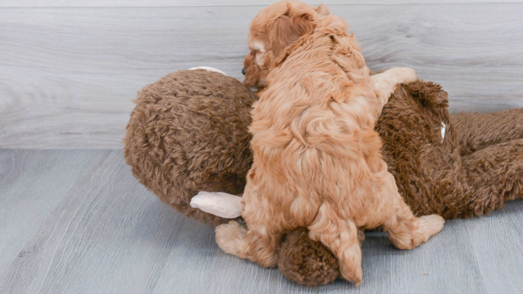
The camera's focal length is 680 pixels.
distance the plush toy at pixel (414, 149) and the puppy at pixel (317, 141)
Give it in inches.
5.7
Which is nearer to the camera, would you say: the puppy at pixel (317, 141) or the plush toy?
puppy
